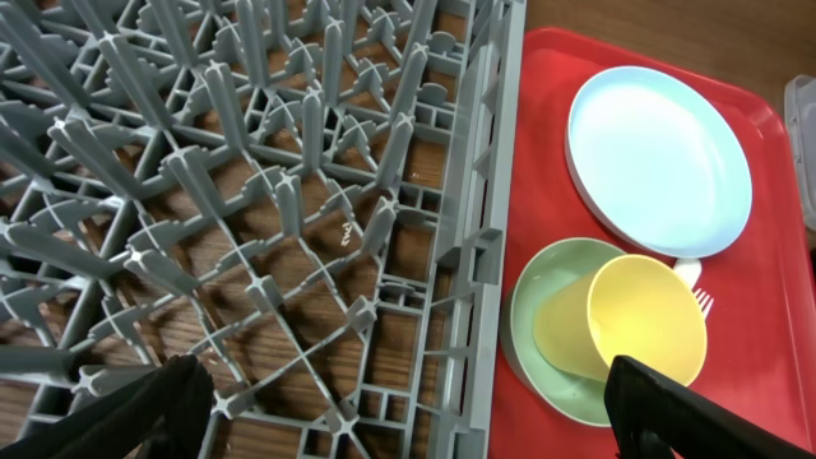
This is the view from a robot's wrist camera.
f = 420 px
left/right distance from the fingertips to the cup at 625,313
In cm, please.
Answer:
Approximately 14.4 centimeters right.
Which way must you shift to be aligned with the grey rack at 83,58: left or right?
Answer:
left
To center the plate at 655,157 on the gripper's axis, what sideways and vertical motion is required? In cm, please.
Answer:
It's 22.8 centimeters right and 3.4 centimeters down in the gripper's frame.
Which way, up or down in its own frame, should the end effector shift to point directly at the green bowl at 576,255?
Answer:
Shift down.
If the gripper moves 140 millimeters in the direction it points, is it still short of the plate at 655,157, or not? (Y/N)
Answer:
Y
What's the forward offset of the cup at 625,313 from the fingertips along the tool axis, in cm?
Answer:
15.0 centimeters.
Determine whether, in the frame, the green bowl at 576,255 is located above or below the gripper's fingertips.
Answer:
The green bowl at 576,255 appears above the gripper's fingertips in the frame.
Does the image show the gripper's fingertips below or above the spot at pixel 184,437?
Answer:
The gripper's fingertips appear above the spot at pixel 184,437 in the image.
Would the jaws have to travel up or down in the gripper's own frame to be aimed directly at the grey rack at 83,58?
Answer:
Go up.
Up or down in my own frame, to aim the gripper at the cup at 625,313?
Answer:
In the gripper's own frame, pointing straight at the cup at 625,313 requires the gripper to move down.
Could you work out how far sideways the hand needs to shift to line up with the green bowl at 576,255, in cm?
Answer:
My estimate is 12.1 centimeters right.
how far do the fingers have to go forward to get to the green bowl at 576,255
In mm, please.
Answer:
189 millimeters forward.
